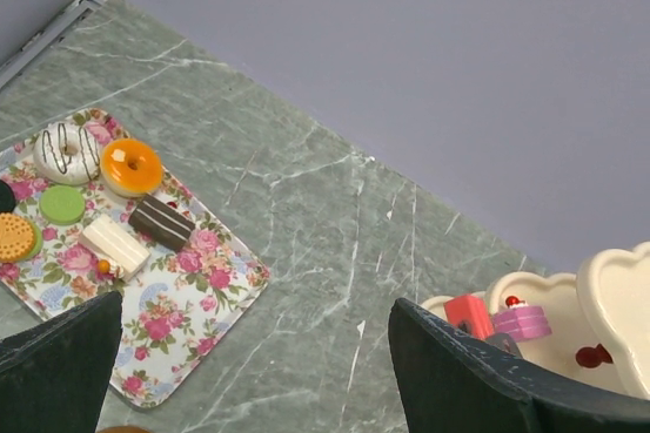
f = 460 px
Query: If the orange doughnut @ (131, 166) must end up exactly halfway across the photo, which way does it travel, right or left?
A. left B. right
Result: B
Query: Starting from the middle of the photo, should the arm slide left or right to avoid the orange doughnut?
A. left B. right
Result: B
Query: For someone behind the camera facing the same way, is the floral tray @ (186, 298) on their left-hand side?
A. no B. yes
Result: B
